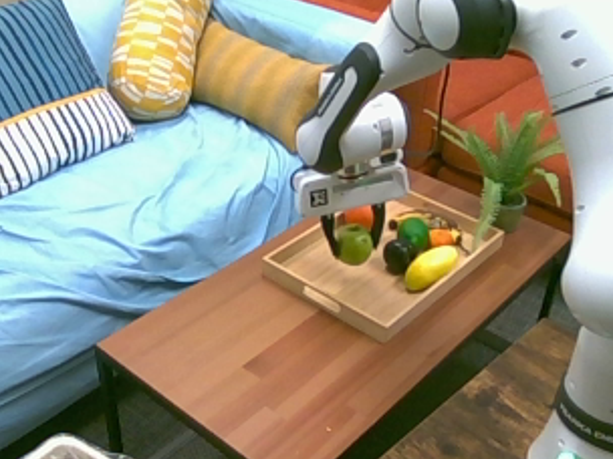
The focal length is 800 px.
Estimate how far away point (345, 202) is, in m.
1.385
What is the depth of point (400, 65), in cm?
103.3
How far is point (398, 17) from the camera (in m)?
1.007
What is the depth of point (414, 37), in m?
0.999
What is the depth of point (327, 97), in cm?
113.4
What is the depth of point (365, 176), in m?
1.368
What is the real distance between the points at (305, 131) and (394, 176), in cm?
25.0
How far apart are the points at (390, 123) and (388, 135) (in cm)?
1.8
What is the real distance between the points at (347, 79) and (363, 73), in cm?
3.5
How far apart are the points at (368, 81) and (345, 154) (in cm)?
15.5
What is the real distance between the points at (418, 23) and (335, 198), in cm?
44.3
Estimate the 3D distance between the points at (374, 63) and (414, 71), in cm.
5.3
